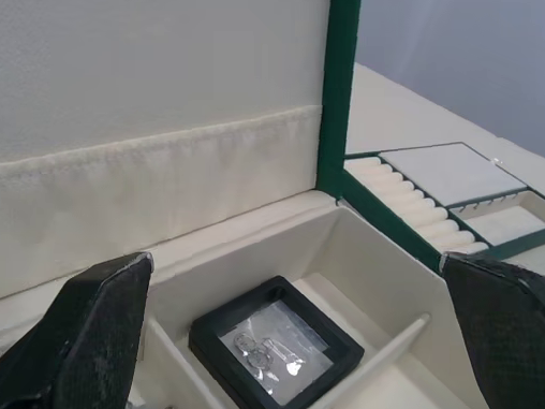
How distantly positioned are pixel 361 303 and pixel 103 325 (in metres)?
0.212

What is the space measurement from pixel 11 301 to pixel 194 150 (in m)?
0.104

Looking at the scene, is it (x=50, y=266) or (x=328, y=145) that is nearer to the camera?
(x=50, y=266)

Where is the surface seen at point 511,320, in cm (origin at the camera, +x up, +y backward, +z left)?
(-2.1, -7.5, -4.3)

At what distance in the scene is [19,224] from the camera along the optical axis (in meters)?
0.161

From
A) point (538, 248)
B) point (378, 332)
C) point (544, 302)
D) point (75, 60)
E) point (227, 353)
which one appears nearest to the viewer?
point (544, 302)

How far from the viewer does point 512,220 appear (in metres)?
0.426

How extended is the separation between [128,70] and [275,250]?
12.0cm

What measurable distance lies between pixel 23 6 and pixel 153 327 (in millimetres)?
133

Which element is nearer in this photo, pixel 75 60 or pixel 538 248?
pixel 75 60

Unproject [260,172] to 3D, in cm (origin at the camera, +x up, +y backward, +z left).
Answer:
(1.8, -24.5, 0.7)

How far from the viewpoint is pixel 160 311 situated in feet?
0.635

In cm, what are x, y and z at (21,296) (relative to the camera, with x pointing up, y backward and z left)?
(-3.8, -16.6, 10.2)

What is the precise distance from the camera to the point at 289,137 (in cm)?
25.2

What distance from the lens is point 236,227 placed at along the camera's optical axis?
0.759 ft

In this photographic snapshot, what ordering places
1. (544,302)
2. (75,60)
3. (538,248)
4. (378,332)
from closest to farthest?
1. (544,302)
2. (75,60)
3. (378,332)
4. (538,248)

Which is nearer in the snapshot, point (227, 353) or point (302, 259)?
point (227, 353)

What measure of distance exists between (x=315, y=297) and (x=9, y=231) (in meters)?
0.175

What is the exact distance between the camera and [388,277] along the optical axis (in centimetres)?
24.6

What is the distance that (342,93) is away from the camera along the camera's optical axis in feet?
0.808

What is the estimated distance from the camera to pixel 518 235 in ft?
1.329

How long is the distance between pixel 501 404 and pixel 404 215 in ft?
0.960

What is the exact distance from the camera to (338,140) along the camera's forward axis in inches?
10.14
